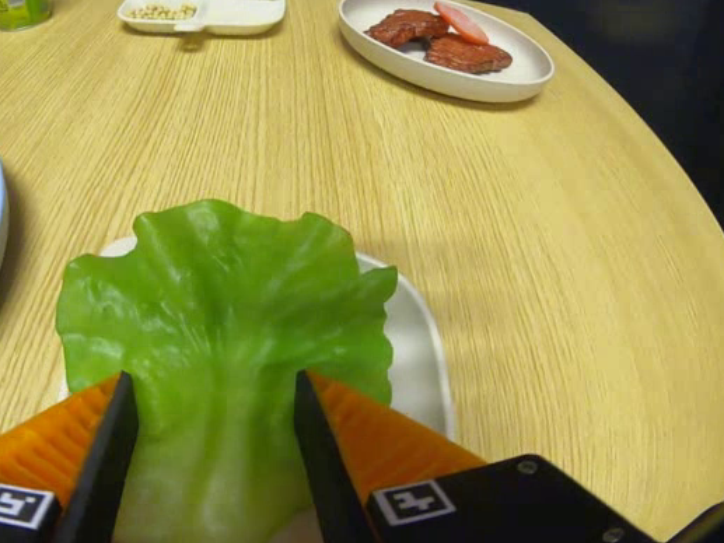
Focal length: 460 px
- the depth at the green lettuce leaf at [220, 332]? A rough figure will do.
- 14 centimetres
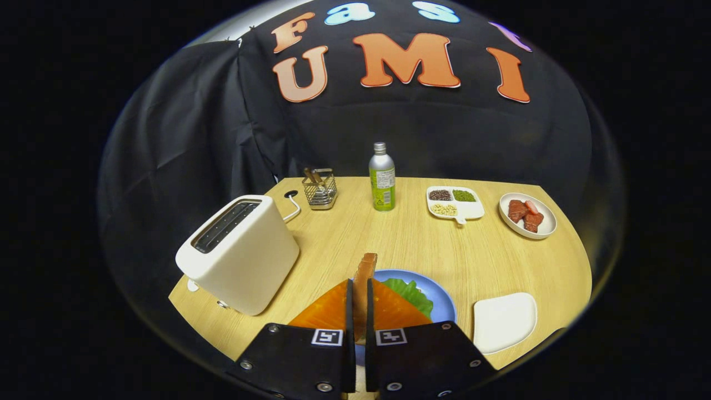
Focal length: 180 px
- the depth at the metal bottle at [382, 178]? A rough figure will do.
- 42 centimetres
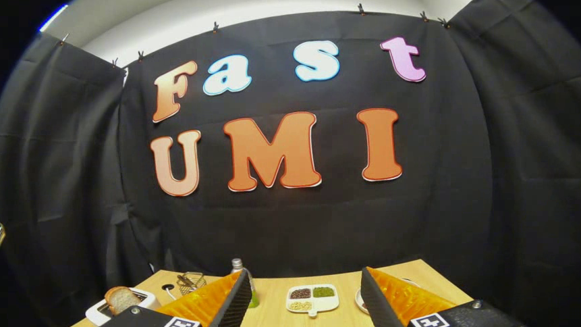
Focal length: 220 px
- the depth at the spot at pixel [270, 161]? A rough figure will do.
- 82 centimetres
